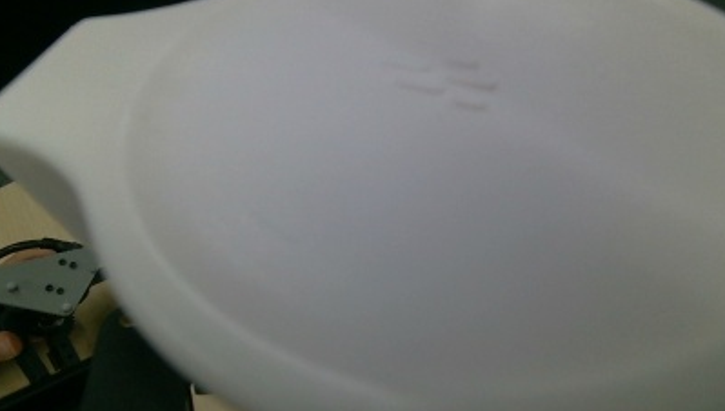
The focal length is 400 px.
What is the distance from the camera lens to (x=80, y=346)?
0.364 m

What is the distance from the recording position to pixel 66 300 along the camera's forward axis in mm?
321

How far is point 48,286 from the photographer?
321mm

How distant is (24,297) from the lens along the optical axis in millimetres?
310

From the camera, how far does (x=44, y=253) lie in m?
0.352

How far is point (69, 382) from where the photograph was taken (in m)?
0.333

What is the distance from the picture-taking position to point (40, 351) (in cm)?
35.1

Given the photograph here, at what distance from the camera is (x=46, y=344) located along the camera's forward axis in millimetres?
355
